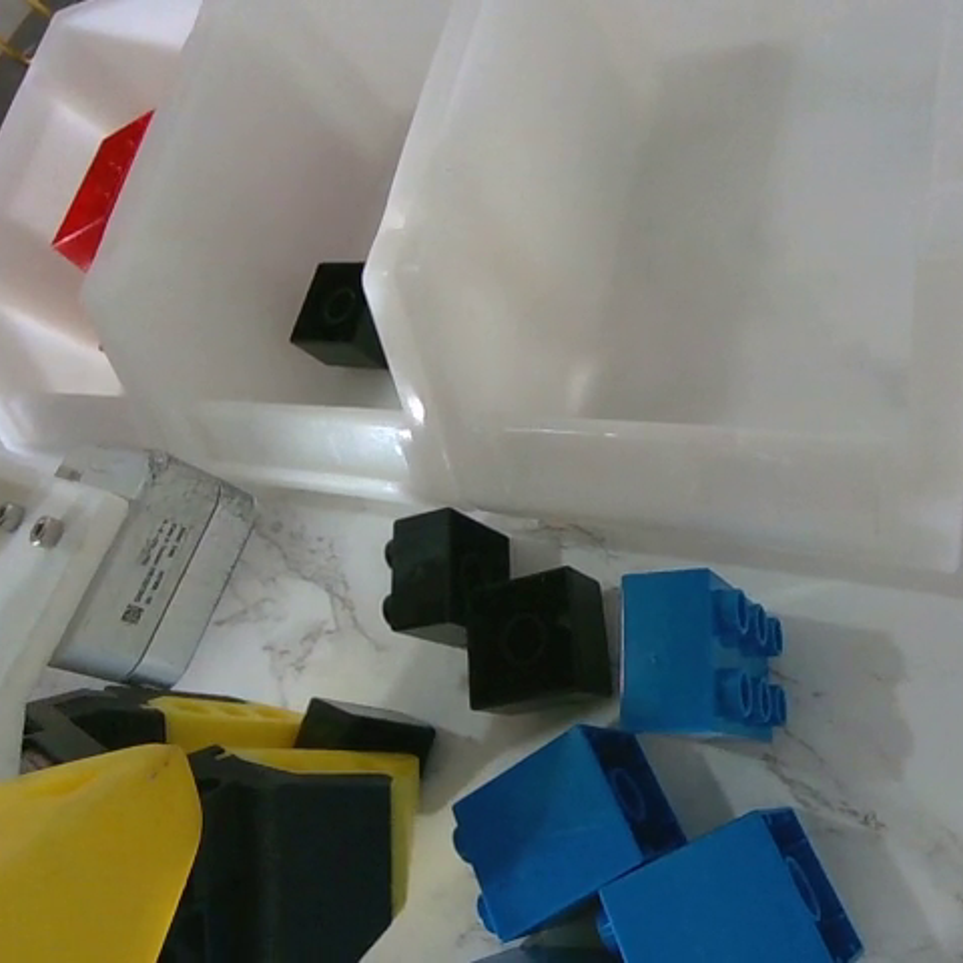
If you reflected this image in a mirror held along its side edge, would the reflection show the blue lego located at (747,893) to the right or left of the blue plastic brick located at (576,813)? Left.
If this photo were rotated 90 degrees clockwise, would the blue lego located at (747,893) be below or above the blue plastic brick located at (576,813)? Below.
